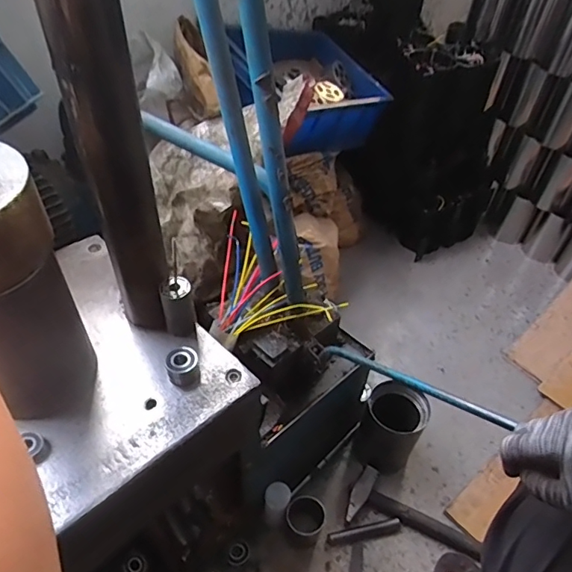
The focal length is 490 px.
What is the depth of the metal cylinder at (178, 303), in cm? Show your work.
Edge pixels: (171, 276), (180, 338)
True size: about 7.9 cm
Size in pixels = sqrt((180 - 171)^2 + (338 - 276)^2) = 63 px
Distance = focal length * true size / size in pixels = 490 * 7.9 / 63 = 61.4 cm
